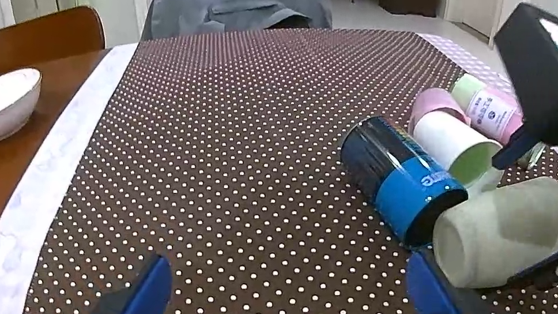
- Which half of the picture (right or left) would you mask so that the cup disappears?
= right
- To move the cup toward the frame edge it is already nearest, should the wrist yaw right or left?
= left
